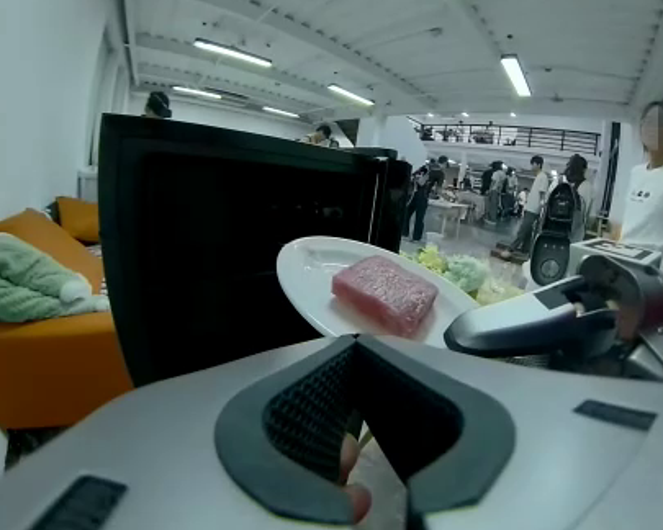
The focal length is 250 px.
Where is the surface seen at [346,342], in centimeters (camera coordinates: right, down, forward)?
(0.6, 3.3, 10.4)

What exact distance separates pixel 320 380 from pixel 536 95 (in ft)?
16.641

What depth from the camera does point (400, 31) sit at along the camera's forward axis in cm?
212.0

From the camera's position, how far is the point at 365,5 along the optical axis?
5.667 ft

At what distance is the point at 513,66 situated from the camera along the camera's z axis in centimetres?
177.5

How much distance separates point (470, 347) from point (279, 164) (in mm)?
271

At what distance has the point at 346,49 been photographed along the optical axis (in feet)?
8.967

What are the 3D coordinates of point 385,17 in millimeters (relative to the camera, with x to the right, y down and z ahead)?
(570, -2752, 1881)

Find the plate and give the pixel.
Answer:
(313, 273)

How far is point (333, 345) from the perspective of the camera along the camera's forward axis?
0.102m

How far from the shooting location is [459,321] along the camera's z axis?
0.143 metres

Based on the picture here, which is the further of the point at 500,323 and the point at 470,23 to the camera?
the point at 470,23

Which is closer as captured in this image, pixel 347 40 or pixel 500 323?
pixel 500 323

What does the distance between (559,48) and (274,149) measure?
141.98 inches

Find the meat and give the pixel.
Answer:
(385, 291)

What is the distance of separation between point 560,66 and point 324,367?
4.114 metres

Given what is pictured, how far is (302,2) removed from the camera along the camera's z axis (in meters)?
1.786

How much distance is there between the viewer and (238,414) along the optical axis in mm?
63

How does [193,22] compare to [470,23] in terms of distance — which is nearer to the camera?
[470,23]
